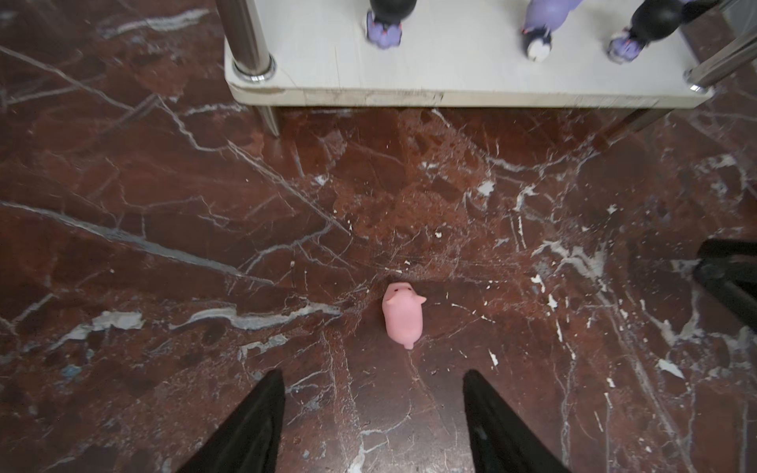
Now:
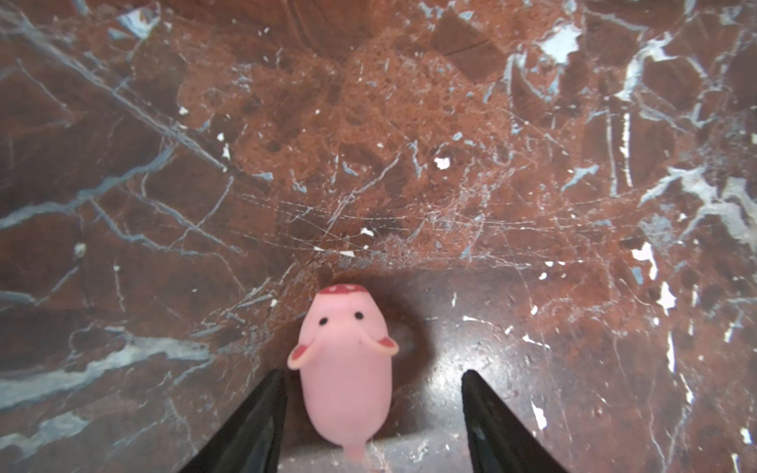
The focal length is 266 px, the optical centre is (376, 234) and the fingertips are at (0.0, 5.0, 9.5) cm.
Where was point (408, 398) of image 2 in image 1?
[428, 341]
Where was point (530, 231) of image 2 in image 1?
[480, 266]
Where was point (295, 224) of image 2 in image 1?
[377, 257]
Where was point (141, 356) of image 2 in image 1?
[312, 311]
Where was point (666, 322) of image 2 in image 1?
[554, 314]
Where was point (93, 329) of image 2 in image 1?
[294, 297]
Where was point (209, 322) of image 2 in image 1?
[340, 297]
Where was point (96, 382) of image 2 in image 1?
[293, 321]
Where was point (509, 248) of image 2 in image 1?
[471, 273]
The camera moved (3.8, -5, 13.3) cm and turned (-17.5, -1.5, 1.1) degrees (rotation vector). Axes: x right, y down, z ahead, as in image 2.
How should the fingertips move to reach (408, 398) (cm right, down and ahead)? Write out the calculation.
Same point in image 1: (428, 341)
Lens distortion: small
Corrected for the turn = (428, 341) rotated by (17.5, 1.5, -1.1) degrees = (433, 254)
Parallax in y = 254 - 398 = -144 px
Pixels from centre = 254 - 234 = 20 px
Depth = (focal length × move down - pixels from centre × move ahead) / parallax = (266 × (-5) - 20 × 13.3) / (-144) = (-1330 - 266) / (-144) = -1596 / (-144) = 11.1 cm
Right of the camera ≈ 1.3 cm
Down from the camera ≈ 6.4 cm
From the fingertips = (right, down, depth) - fingertips = (1.3, 6.4, 11.1) - (0.0, 5.0, 9.5) = (1.3, 1.4, 1.6) cm
If I closed now, would that point be between the fingertips? no
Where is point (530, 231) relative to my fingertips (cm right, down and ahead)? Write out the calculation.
Same point in image 1: (480, 266)
Lens distortion: small, but non-square pixels can throw off triangulation
Depth ≈ 11.8 cm
Right of the camera = (x - centre x) × depth / focal length = (530 - 376) × 11.8 / 266 = 6.8 cm
Down from the camera = (y - centre y) × depth / focal length = (231 - 234) × 11.8 / 266 = -0.1 cm
From the fingertips = (right, down, depth) - fingertips = (6.8, -0.1, 11.8) - (0.0, 5.0, 9.5) = (6.8, -5.1, 2.3) cm
If I closed now, would that point be between the fingertips? no
